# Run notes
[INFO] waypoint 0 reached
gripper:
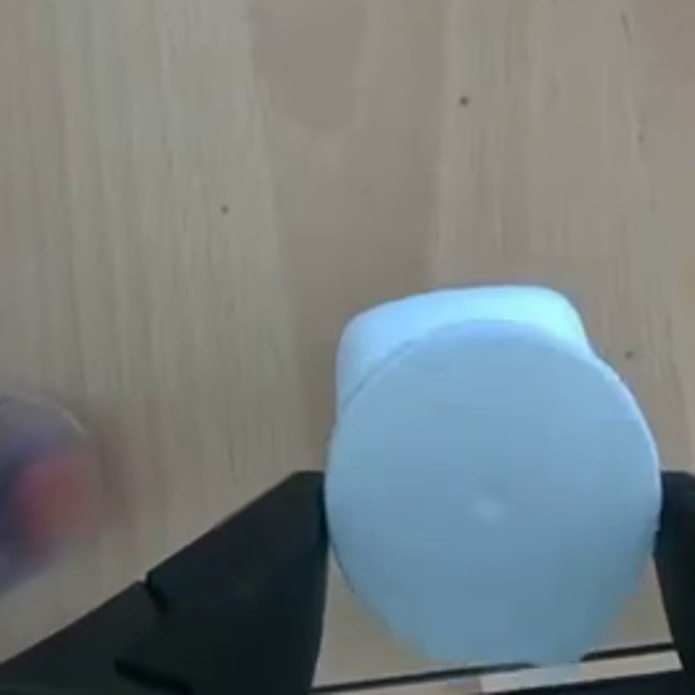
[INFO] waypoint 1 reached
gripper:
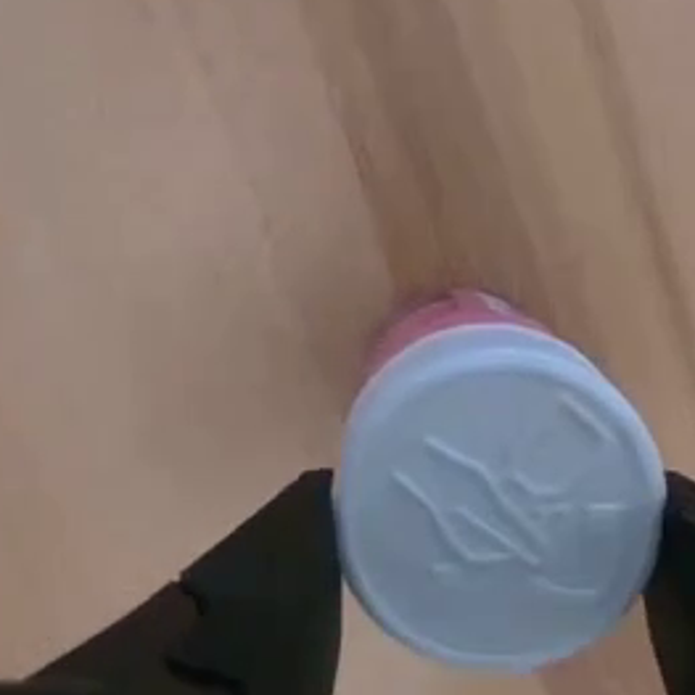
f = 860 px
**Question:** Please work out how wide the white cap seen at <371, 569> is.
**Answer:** That'd be about 3.8 centimetres.

